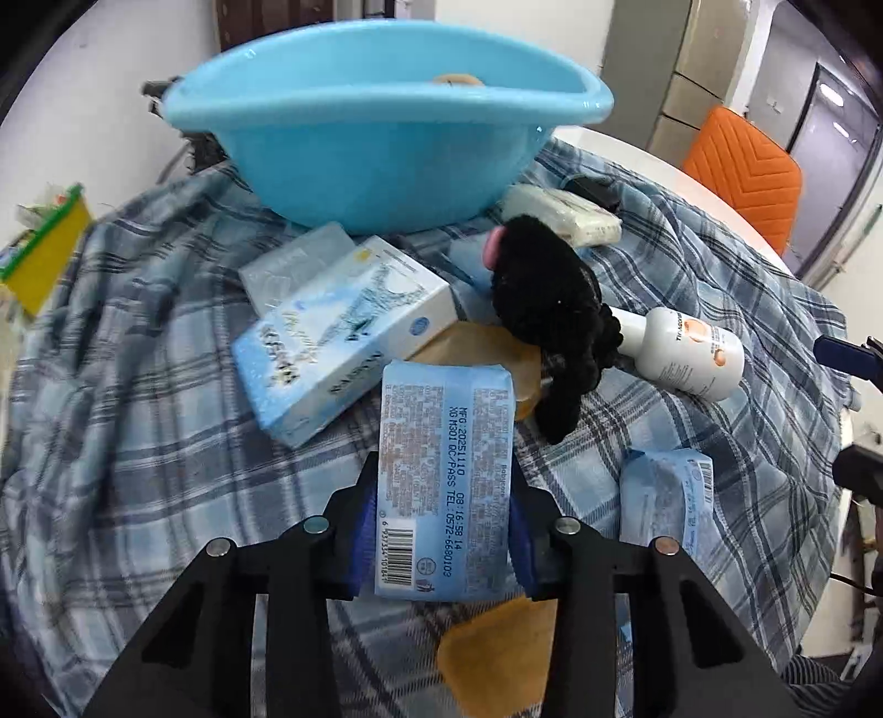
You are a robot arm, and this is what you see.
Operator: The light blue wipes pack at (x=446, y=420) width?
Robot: 38 millimeters
